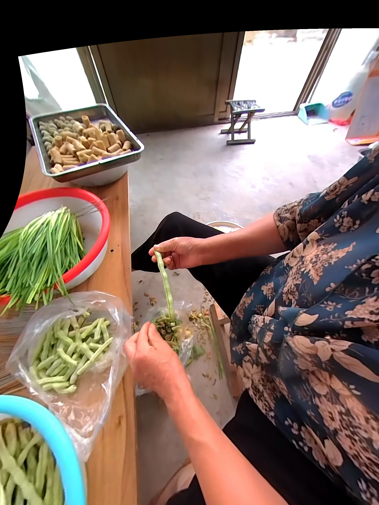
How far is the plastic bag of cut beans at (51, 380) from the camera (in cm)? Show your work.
Endpoints: (99, 291), (84, 462)
Actual span ≈ 38.1 cm
Span in pixels = √((99 - 84)² + (462 - 291)²) = 172 px
Focal length ≈ 160 px
Distance from the camera = focal length × actual span / span in pixels = 160 × 38.1 / 172 = 35.4 cm
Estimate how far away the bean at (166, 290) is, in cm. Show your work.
Endpoints: (158, 251), (174, 321)
Actual span ≈ 15.6 cm
Span in pixels = √((174 - 158)² + (321 - 251)²) = 72 px
Distance from the camera = focal length × actual span / span in pixels = 160 × 15.6 / 72 = 34.7 cm
